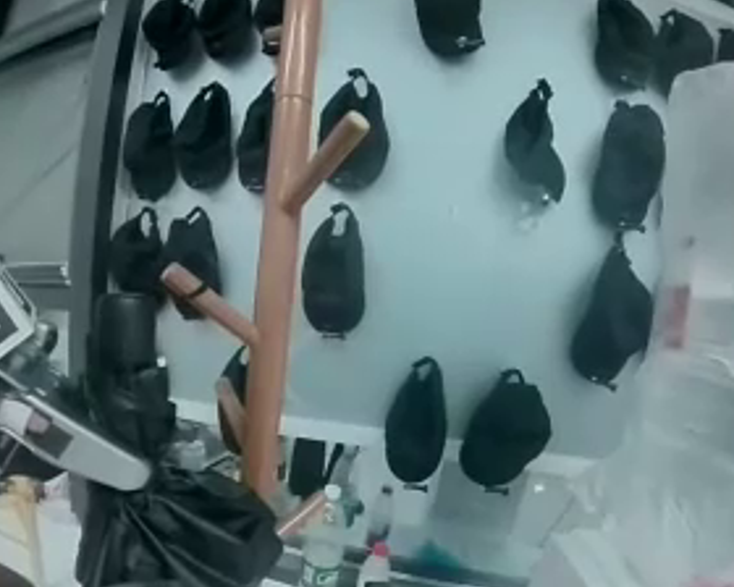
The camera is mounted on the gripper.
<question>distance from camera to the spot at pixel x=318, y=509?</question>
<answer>Somewhere near 14.7 inches.</answer>
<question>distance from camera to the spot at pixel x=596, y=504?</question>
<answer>Somewhere near 16.6 inches.</answer>
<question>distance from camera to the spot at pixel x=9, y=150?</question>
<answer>Somewhere near 36.7 inches.</answer>
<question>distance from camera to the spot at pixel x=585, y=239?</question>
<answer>Somewhere near 33.5 inches.</answer>
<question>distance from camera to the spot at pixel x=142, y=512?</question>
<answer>Somewhere near 8.5 inches.</answer>
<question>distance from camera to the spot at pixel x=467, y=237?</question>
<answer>Somewhere near 34.3 inches.</answer>
